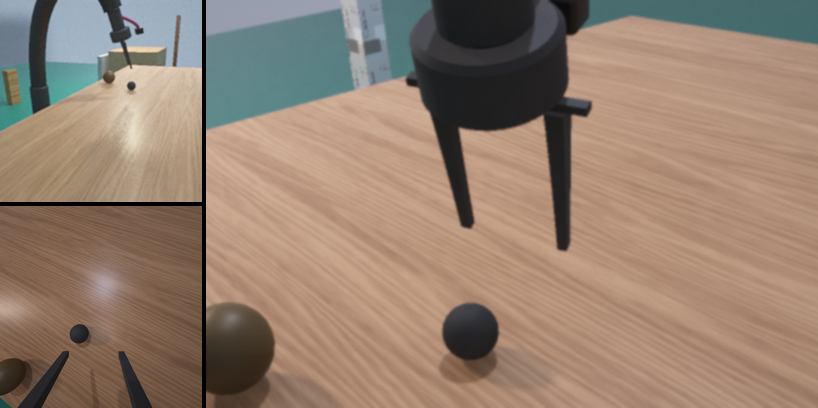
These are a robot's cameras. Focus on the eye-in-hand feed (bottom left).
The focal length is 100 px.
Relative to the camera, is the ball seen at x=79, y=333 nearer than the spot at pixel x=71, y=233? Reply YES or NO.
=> YES.
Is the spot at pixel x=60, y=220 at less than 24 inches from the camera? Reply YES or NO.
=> YES.
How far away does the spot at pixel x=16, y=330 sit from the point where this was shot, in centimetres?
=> 27.0 centimetres.
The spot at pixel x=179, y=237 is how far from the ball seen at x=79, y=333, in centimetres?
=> It's about 36.4 centimetres.
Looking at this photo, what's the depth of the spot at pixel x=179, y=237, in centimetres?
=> Maybe 27.1 centimetres.
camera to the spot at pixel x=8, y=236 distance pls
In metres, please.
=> About 0.348 metres.
